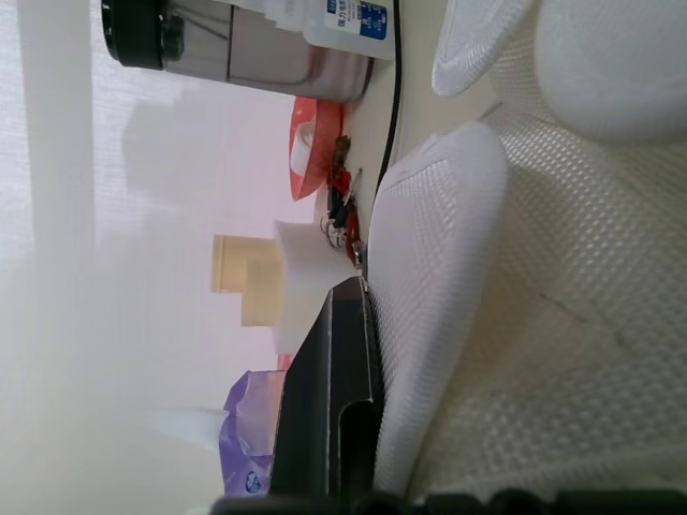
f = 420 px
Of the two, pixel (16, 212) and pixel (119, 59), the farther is pixel (16, 212).
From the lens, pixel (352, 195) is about 36.9 centimeters away.
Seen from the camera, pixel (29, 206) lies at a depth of 63.5 centimeters.
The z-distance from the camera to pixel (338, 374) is 6.1 centimeters.
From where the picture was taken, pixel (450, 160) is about 6.7 centimeters away.
